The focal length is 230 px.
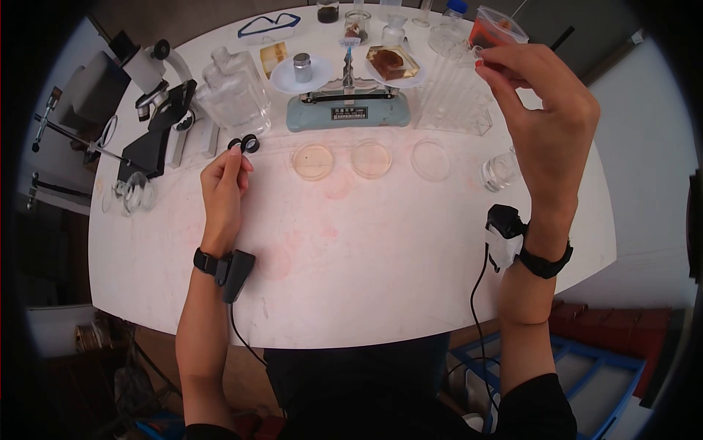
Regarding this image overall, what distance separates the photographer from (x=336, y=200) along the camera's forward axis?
1.026ft

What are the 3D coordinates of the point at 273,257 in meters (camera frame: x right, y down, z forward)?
(-0.123, 0.045, 0.295)

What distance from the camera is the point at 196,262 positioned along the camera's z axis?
0.759 ft

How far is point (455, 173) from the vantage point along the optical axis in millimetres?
331

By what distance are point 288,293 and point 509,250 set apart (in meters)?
0.276

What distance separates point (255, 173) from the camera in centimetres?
30.6

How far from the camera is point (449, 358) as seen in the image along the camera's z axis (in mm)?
984

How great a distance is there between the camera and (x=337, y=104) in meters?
0.295

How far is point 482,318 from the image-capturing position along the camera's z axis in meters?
0.313

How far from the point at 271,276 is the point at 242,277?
2.01 inches

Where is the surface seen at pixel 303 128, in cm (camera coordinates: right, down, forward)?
(-9.0, -15.0, 31.7)

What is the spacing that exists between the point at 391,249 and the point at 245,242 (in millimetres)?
210

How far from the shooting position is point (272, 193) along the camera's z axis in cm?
30.5

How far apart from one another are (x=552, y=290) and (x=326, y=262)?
1.002 ft

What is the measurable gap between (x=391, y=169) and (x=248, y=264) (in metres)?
0.238

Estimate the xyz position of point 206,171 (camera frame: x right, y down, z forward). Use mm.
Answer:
(-197, -69, 230)

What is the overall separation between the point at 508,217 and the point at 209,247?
0.337m

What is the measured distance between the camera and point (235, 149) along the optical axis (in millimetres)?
246
